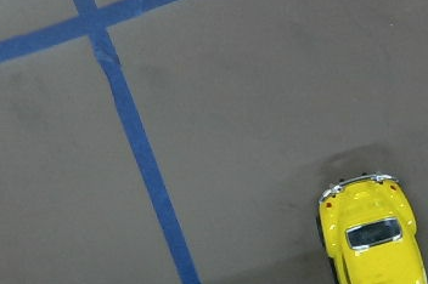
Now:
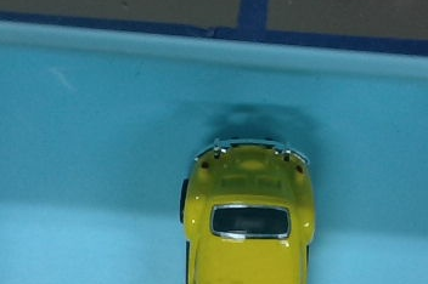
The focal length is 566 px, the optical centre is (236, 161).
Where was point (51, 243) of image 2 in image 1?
out of view
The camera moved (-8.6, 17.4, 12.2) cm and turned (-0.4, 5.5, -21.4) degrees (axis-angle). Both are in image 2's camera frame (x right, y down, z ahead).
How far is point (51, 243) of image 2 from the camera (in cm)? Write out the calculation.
In image 1: out of view, so can't triangulate
Depth ≈ 22.1 cm
